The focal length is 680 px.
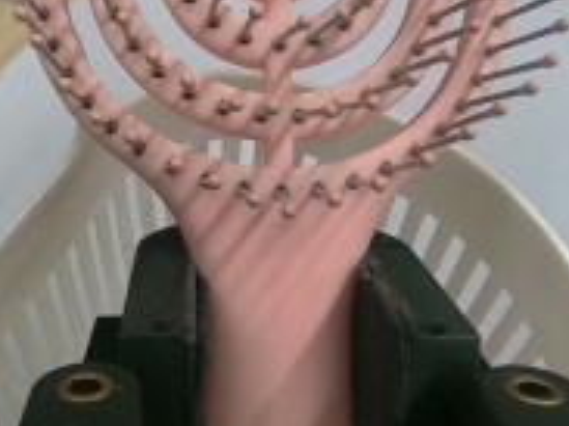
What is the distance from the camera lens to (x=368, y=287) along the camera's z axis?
3.47 inches

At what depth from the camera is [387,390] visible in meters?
0.079

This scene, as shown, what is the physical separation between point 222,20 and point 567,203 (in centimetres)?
24.4

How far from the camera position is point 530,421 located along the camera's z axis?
68 millimetres

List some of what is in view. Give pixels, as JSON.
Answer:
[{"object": "round white slatted plastic basket", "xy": [514, 272]}]

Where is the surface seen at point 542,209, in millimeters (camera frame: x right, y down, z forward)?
(103, -1, 285)

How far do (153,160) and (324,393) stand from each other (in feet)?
0.125

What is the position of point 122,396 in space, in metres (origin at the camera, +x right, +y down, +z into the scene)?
(-0.017, 0.019, 0.067)

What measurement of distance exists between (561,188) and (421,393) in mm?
243

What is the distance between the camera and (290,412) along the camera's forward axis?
88mm

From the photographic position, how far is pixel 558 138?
31.7 cm

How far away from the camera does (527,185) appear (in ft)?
0.967

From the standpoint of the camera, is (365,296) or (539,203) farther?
(539,203)

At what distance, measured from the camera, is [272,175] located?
0.080 metres

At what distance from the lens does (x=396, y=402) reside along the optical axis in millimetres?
76

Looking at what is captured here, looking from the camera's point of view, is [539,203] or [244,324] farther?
[539,203]

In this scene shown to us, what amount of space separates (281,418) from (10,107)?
0.258 m

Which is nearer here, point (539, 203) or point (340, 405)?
point (340, 405)
